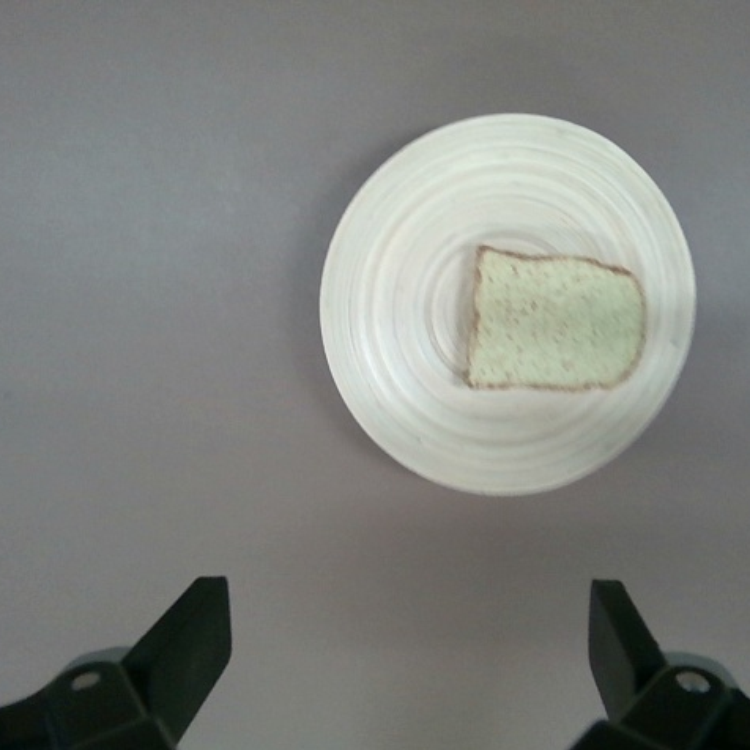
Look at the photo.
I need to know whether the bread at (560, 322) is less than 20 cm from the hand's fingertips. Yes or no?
no
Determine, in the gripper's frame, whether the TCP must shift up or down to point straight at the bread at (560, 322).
up
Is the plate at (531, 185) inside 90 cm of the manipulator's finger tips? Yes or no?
yes
